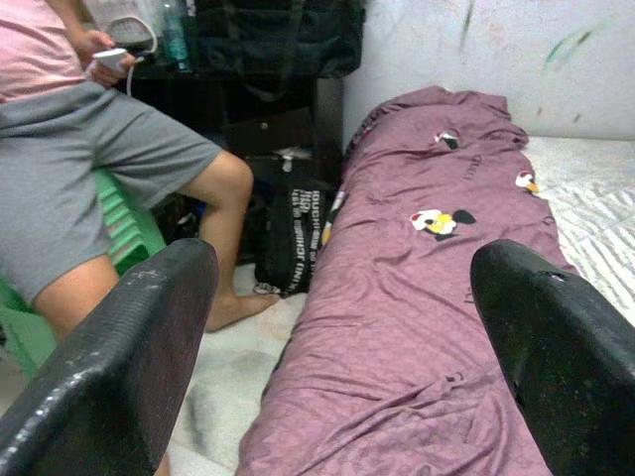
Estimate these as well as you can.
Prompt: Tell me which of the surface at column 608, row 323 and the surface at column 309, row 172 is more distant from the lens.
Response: surface at column 309, row 172

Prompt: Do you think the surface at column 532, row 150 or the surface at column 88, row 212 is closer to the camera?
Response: surface at column 88, row 212

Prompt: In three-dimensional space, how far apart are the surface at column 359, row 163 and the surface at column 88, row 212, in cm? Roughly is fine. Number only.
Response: 70

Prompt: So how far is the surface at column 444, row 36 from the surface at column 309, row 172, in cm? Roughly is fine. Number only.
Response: 63

